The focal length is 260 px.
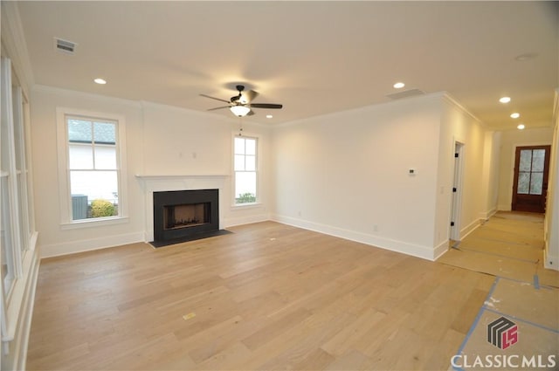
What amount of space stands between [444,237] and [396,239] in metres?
0.81

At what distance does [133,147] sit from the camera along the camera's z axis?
497 centimetres

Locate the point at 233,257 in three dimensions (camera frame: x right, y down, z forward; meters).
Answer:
(-0.74, 1.17, 4.27)

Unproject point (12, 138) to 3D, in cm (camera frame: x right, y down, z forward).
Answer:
(-236, -42, 233)

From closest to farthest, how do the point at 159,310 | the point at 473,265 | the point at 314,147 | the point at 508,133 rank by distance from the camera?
the point at 159,310 < the point at 473,265 < the point at 314,147 < the point at 508,133

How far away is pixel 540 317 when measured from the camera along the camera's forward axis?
2.64 meters

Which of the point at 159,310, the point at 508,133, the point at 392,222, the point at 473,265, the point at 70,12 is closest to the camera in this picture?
the point at 70,12

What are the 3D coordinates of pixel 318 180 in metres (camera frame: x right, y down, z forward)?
(0.90, -0.12, 6.08)

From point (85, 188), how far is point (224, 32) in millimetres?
3919

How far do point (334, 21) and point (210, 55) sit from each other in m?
1.38

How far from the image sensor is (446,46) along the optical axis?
2.60 metres

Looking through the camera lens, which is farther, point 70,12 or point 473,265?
point 473,265

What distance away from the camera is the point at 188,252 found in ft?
14.8

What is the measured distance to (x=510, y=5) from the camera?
6.46 ft

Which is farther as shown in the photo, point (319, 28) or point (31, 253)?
point (31, 253)

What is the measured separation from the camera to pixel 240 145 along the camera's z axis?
6.73 metres

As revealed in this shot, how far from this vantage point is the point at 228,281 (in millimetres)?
3406

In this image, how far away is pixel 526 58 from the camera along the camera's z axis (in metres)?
2.81

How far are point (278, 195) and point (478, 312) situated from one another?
5.03 metres

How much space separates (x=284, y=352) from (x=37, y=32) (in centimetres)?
357

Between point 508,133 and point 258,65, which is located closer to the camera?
point 258,65

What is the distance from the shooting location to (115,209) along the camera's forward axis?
16.2ft

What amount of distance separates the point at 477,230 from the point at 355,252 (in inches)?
145
